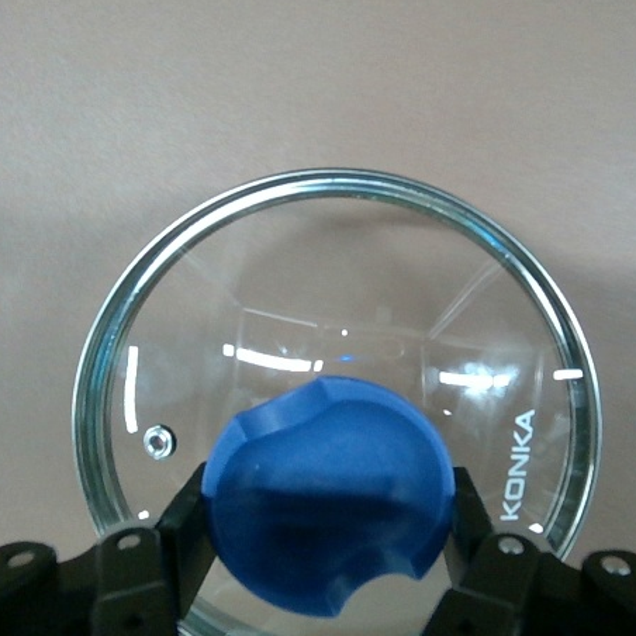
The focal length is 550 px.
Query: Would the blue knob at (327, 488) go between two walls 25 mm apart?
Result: nope
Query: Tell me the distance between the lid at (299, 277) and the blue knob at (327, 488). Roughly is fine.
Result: 134 mm
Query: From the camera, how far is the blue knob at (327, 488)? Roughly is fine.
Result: 127 mm
